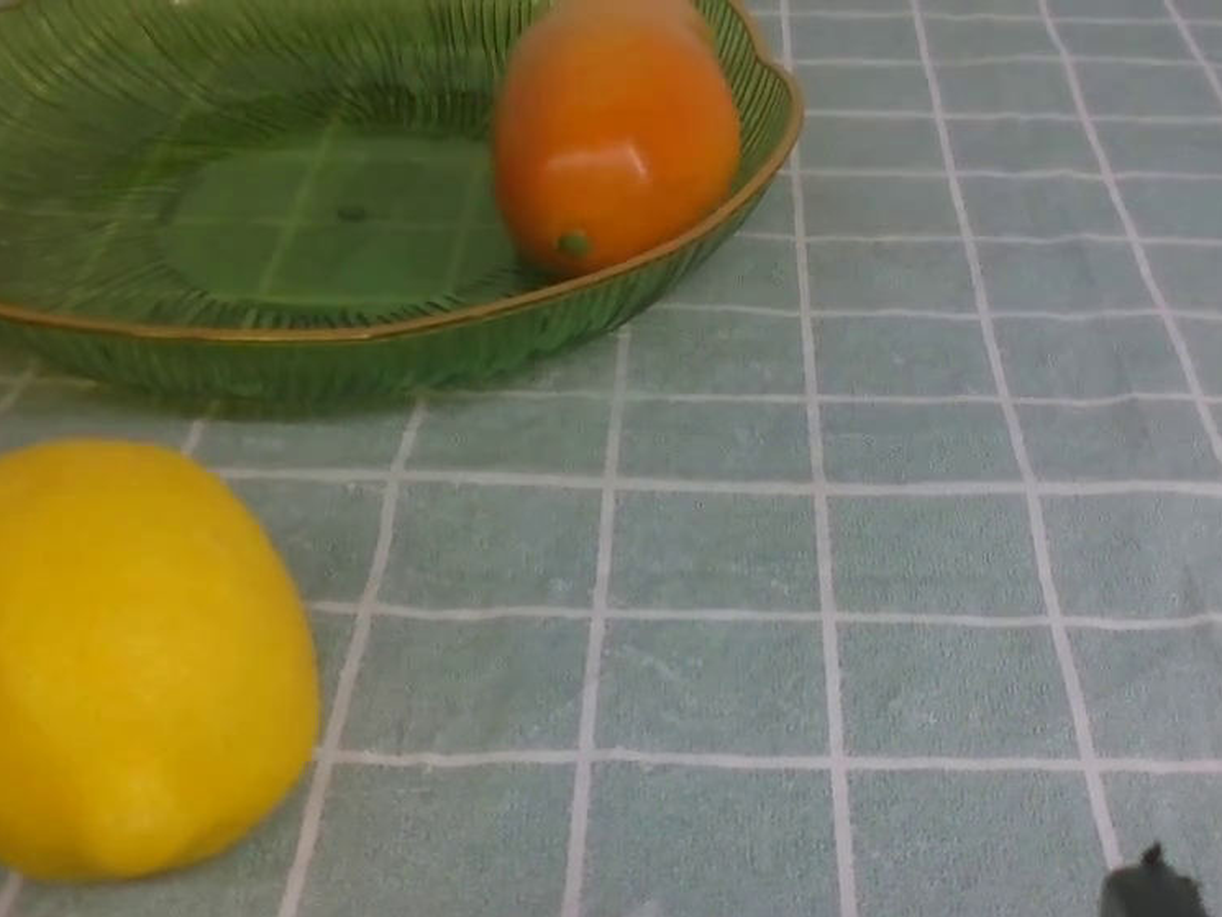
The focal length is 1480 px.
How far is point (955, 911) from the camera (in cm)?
25.9
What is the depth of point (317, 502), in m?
0.337
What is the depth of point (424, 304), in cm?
40.4
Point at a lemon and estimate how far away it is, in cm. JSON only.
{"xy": [95, 629], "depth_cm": 23.2}
